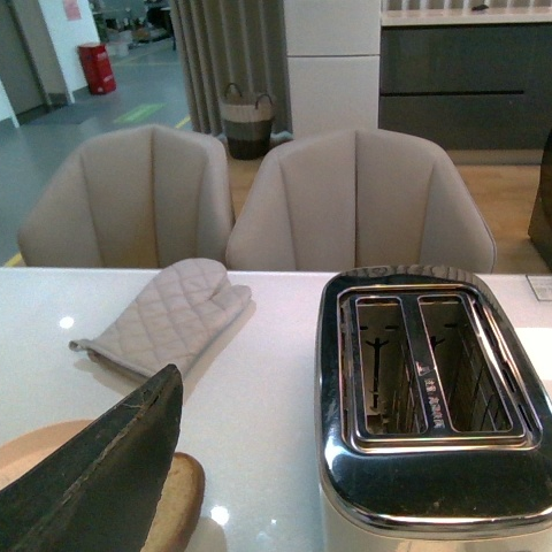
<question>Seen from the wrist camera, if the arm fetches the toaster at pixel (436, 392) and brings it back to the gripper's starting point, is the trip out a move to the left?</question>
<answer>No.</answer>
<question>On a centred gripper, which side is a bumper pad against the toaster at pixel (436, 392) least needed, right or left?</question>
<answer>Left.</answer>
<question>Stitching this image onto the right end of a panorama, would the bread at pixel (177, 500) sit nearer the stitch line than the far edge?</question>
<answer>Yes.</answer>
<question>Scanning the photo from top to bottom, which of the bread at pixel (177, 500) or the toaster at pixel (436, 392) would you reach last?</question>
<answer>The bread.</answer>
